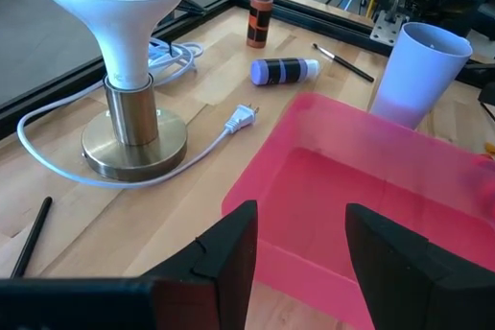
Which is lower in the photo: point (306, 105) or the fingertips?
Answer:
the fingertips
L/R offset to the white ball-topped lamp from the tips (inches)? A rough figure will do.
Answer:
left by 6
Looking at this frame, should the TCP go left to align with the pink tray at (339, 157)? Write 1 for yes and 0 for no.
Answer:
0
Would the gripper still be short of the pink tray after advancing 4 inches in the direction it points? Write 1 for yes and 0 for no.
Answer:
1
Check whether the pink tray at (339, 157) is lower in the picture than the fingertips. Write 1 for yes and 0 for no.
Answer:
0
